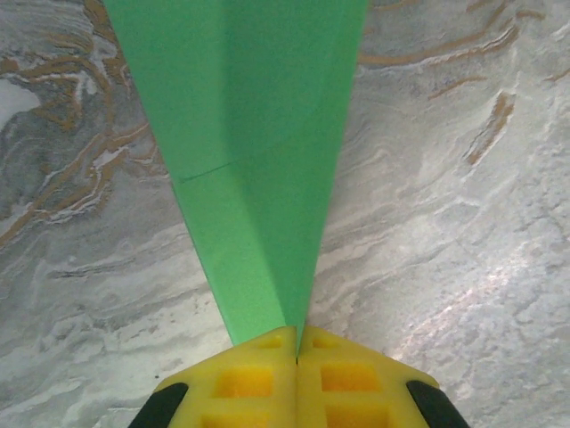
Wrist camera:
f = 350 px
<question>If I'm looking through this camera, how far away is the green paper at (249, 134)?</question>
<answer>0.104 m</answer>
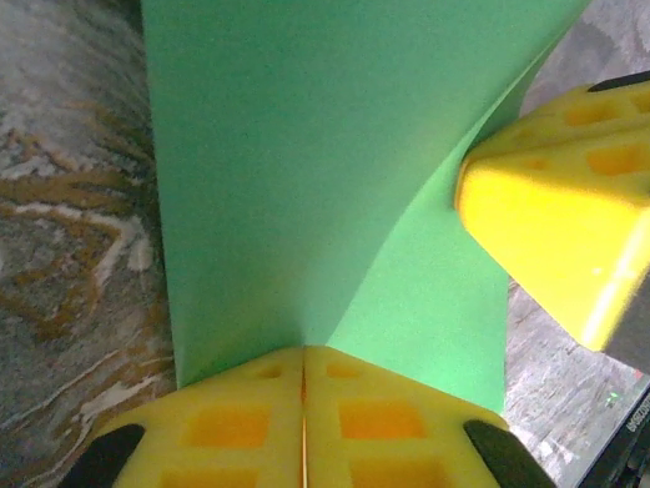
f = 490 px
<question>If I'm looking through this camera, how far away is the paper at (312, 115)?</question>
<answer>0.074 m</answer>
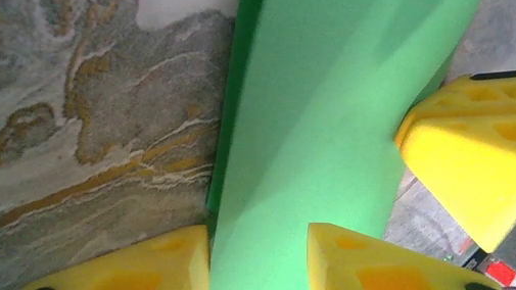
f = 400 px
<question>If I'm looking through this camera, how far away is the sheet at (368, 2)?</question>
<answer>0.089 m</answer>
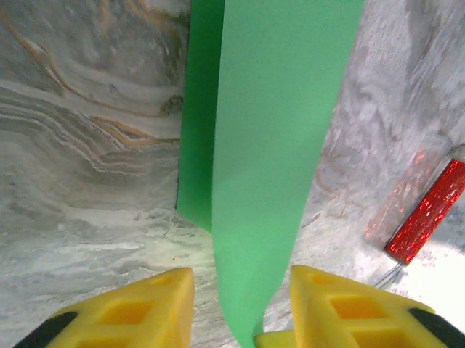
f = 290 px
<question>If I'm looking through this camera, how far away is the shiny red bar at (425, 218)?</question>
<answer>0.433 m</answer>
